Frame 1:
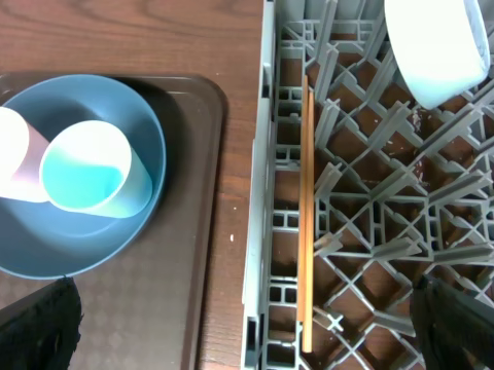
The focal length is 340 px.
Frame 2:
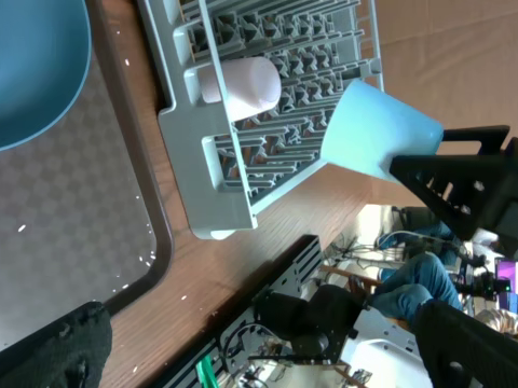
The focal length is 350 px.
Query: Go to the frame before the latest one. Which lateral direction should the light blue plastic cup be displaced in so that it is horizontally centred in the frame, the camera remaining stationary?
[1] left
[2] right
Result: 2
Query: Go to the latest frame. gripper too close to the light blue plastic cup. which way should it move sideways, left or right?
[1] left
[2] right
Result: 1
